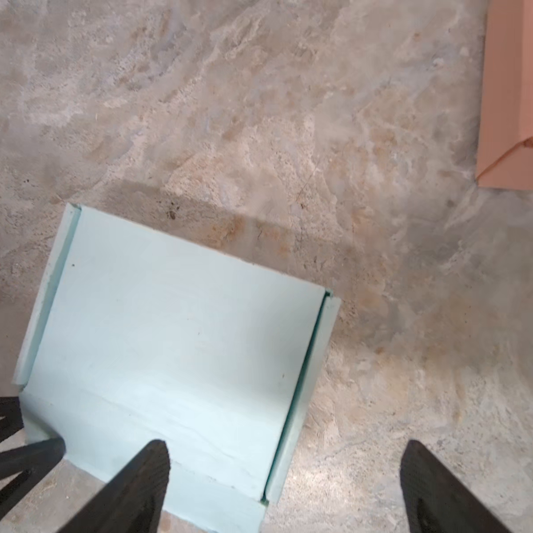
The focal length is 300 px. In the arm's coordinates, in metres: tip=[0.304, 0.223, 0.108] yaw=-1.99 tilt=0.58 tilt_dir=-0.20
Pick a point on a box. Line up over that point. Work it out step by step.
Box: at (174, 347)
Where the gripper would land: (290, 408)
Error right in the image: about -0.061 m
Error up in the image: about 0.028 m
Image right, in the arm's axes = (cos(yaw), sin(yaw)) = (cos(-1.99), sin(-1.99)) = (-0.407, -0.913)
Image up, in the arm's axes = (-sin(yaw), cos(yaw)) = (0.913, -0.407)
Move = error right * image right + error up * image up = -0.061 * (-0.407, -0.913) + 0.028 * (0.913, -0.407) = (0.050, 0.044) m
New position = tip + move = (0.304, 0.223) + (0.050, 0.044) = (0.354, 0.267) m
Distance to move = sqrt(0.050^2 + 0.044^2) = 0.067 m
Lined up before moving (within 0.02 m)? 0.067 >= 0.02, so no
